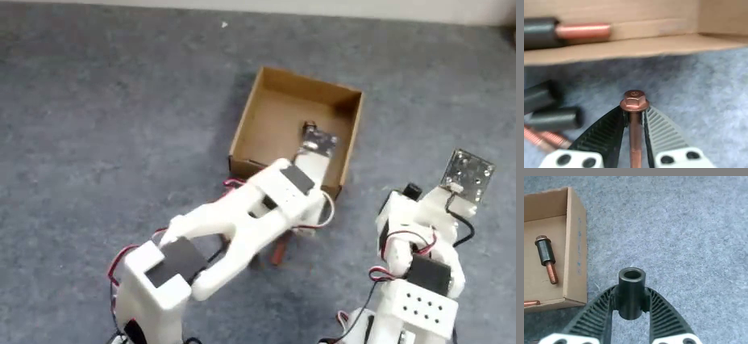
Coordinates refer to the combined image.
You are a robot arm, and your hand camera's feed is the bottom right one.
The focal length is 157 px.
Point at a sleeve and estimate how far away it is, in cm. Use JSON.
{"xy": [631, 287], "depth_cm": 10.6}
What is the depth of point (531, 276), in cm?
22.8
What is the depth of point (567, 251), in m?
0.18
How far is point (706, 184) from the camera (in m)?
0.27
